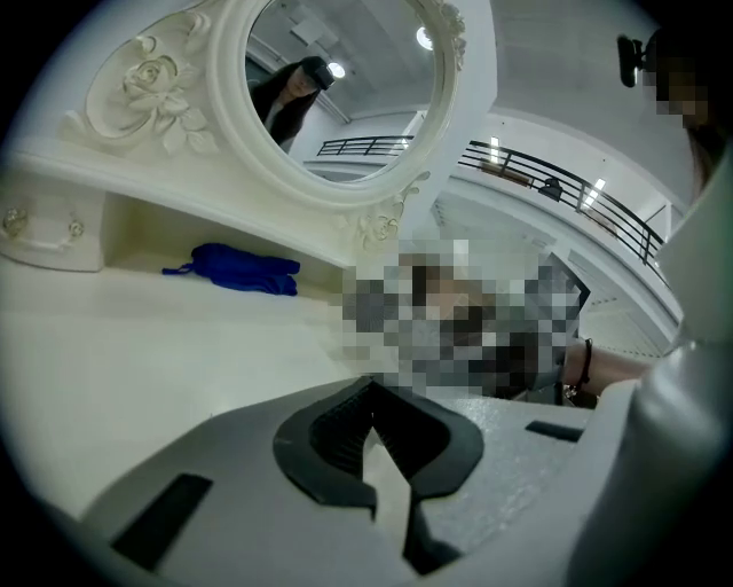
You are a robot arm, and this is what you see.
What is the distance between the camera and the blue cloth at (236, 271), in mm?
193

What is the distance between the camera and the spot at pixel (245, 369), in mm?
118

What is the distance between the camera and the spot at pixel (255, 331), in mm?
159

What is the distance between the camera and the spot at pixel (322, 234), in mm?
336

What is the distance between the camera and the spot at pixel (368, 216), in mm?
389

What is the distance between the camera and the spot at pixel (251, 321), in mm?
166

